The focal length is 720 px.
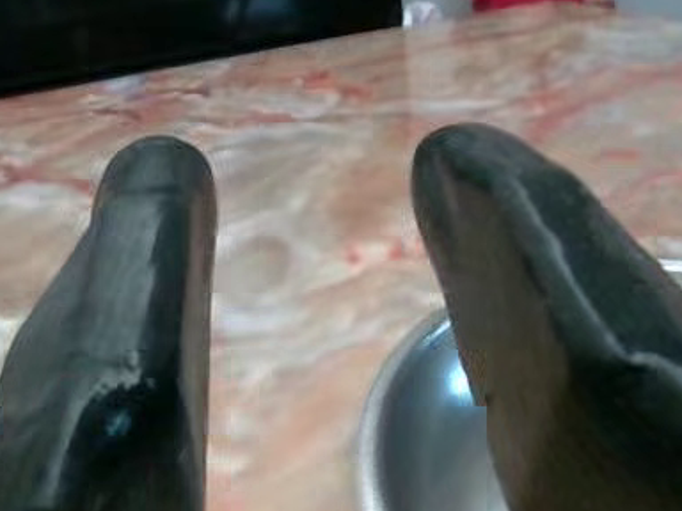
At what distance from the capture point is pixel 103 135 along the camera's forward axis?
2.030 feet

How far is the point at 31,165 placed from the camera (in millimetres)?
568

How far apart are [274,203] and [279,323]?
13.5cm

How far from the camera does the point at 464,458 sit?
0.22 m

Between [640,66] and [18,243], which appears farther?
[640,66]

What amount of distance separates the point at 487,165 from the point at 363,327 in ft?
0.77

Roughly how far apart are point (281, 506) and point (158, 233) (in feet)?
0.58

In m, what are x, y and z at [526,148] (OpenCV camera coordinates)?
(0.022, -0.013, 0.089)

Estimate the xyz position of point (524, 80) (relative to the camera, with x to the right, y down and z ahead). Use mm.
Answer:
(155, -149, 622)

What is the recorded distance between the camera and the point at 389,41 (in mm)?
828

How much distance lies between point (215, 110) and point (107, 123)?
0.11 m

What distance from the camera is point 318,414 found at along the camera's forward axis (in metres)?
0.27

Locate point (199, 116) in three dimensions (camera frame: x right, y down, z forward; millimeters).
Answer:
(-129, -127, 639)

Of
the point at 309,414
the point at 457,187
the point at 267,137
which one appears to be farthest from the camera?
the point at 267,137

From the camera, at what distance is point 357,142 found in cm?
52.7

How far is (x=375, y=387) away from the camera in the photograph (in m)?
0.22

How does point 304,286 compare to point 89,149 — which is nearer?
point 304,286

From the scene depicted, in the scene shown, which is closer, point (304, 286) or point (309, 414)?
point (309, 414)

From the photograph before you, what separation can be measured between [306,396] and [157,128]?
0.41 meters

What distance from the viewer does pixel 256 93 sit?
685mm

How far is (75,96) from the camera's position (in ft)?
2.51

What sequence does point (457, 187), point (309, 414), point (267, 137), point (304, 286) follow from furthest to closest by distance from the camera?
point (267, 137) → point (304, 286) → point (309, 414) → point (457, 187)

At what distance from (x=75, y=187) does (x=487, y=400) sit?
1.569 ft
